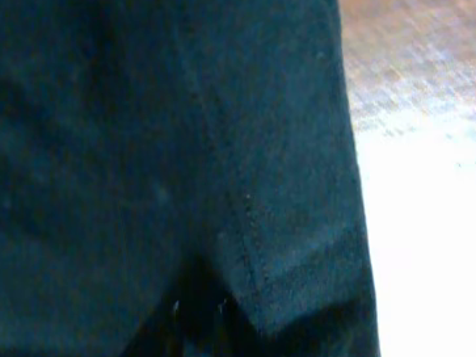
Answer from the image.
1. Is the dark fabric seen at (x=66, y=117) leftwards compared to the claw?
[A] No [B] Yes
[B]
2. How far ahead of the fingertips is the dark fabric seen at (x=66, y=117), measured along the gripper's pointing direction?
0.4 in
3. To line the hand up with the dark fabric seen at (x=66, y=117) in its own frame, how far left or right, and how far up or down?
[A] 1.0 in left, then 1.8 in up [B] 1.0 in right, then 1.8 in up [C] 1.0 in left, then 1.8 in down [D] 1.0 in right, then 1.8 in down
[A]
